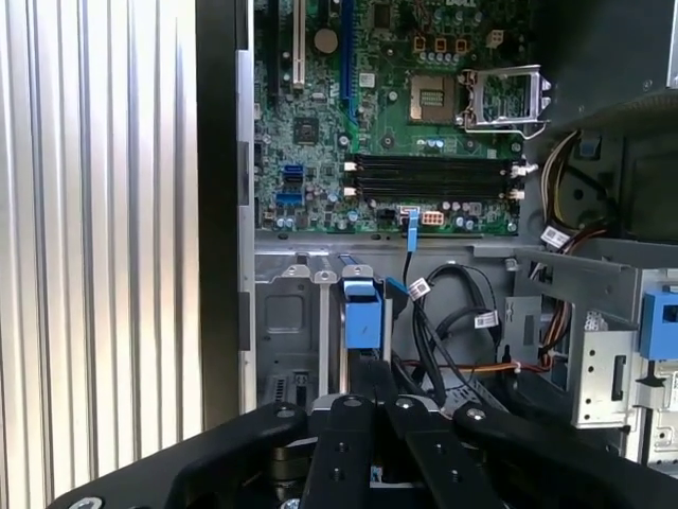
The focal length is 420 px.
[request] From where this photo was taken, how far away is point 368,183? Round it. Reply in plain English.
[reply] Maybe 14 inches.
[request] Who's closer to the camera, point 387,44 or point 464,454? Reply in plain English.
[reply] It's point 464,454.
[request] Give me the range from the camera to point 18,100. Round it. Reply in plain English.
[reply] The camera is 14 inches from point 18,100.
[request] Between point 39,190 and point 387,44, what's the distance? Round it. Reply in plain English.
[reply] That's roughly 13 inches.
